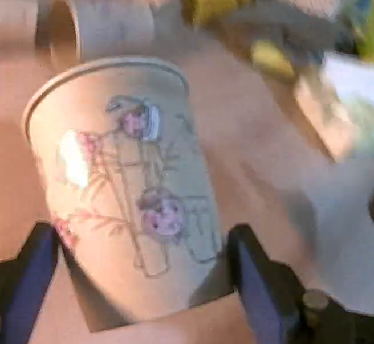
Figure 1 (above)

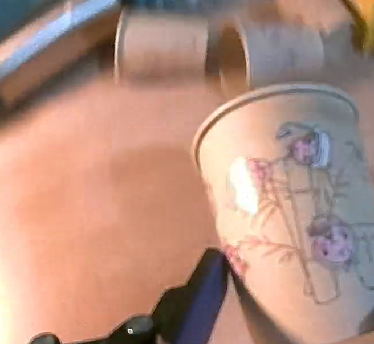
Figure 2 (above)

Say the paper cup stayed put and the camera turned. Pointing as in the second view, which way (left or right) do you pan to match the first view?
right
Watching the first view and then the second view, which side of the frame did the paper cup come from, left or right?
left
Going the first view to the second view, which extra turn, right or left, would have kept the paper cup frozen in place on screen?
right
